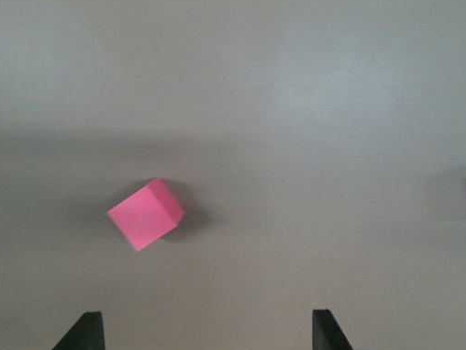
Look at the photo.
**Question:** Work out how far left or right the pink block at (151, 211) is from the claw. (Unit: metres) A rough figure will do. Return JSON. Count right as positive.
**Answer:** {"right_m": -0.08}

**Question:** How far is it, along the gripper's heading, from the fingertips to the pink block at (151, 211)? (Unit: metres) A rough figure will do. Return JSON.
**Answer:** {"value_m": 0.25}

